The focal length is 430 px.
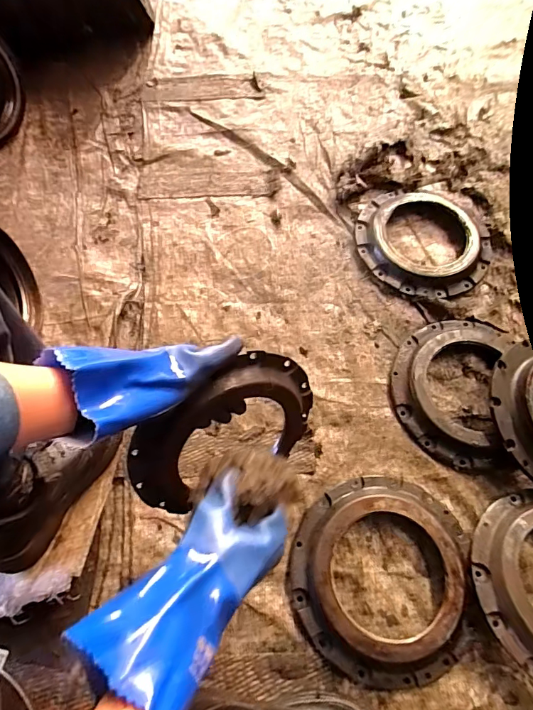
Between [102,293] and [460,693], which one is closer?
[460,693]

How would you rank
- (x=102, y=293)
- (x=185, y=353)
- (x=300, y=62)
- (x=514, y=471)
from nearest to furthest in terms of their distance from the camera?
1. (x=185, y=353)
2. (x=514, y=471)
3. (x=102, y=293)
4. (x=300, y=62)

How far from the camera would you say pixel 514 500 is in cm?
62.1

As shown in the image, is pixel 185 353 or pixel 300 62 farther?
pixel 300 62

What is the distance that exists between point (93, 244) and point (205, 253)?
20.5 centimetres

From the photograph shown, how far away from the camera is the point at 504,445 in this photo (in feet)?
2.040

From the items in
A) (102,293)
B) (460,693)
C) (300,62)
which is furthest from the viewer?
(300,62)

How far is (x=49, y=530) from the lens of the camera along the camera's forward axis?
578 mm

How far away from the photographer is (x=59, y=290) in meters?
0.745

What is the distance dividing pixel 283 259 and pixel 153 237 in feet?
0.797

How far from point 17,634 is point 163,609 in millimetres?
343

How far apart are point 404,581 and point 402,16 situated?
1.179 metres

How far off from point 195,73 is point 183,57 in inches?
2.21

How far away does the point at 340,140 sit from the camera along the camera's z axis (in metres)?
0.885

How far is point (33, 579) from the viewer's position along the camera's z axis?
54.2 cm

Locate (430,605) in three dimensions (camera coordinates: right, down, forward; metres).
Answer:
(0.217, 0.332, 0.572)

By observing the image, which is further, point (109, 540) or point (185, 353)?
point (109, 540)

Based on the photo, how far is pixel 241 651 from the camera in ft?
1.808

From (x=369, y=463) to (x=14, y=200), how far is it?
795 mm

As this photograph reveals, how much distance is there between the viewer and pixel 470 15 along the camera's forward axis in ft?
3.298

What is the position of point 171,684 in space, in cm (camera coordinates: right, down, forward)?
(-6.5, 22.7, 29.9)

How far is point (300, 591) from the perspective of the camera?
57.0cm

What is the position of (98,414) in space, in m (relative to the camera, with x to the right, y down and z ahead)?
(-0.135, 0.048, 0.347)
